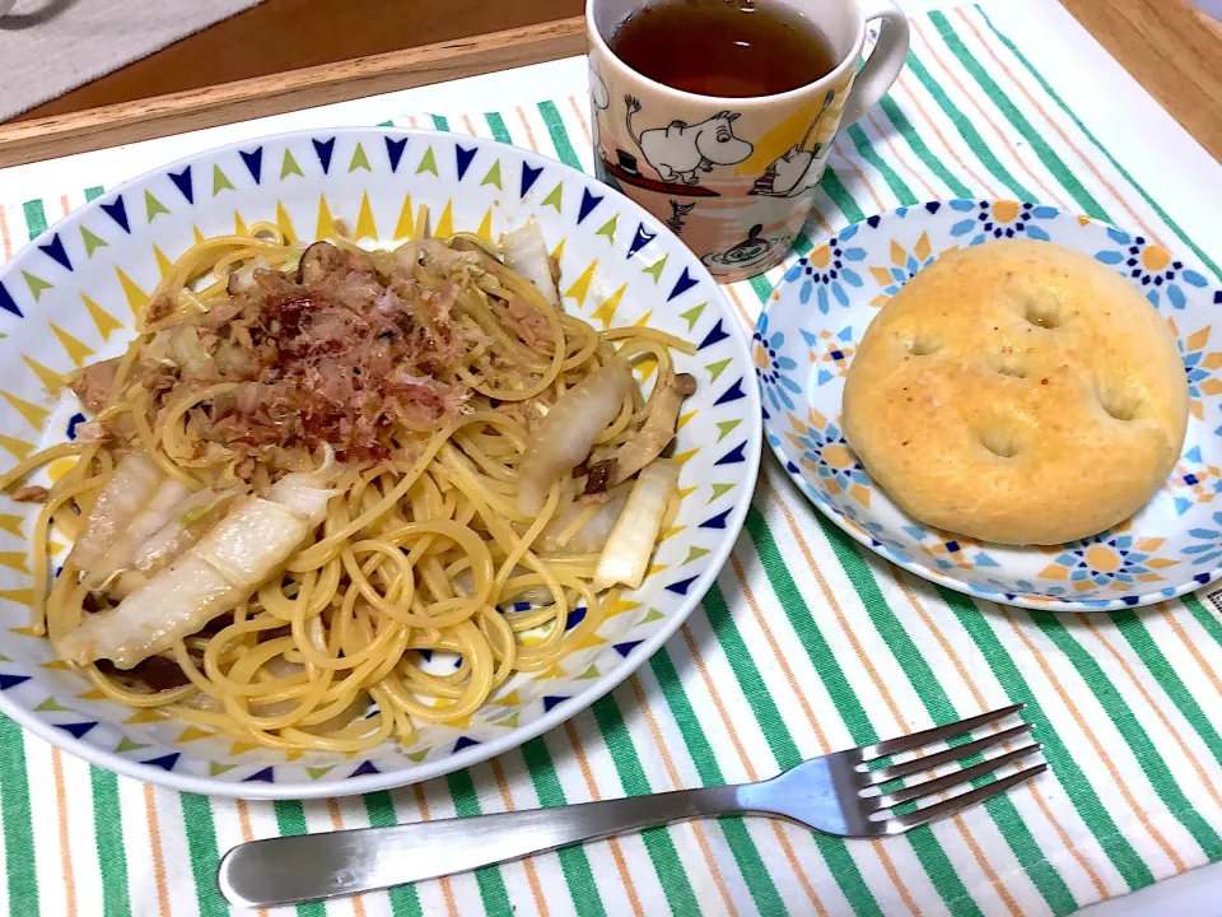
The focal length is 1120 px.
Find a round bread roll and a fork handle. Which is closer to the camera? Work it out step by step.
Round bread roll: at (1018, 396), depth ≈ 30.8 cm
Fork handle: at (439, 847), depth ≈ 26.6 cm
Depths: 26.6 < 30.8
Answer: fork handle
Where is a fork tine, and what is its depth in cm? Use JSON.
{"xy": [960, 801], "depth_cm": 27.8}
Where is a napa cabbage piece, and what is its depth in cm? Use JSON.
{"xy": [205, 577], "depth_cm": 27.1}
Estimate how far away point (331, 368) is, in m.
0.303
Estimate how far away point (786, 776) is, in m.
0.282
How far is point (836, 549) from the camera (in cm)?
32.8
